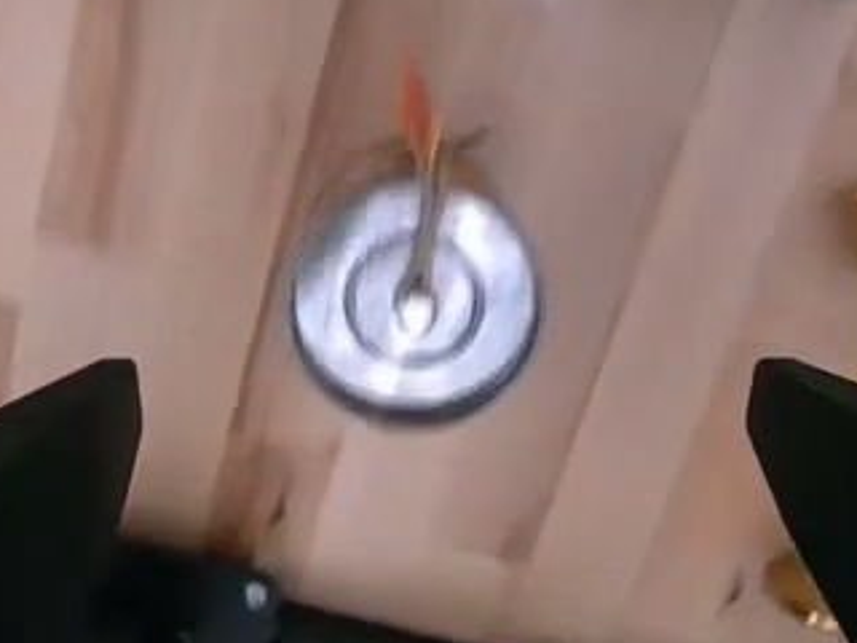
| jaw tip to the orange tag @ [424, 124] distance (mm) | 230 |
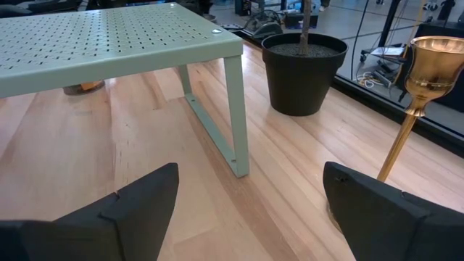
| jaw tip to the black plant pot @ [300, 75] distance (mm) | 235 |
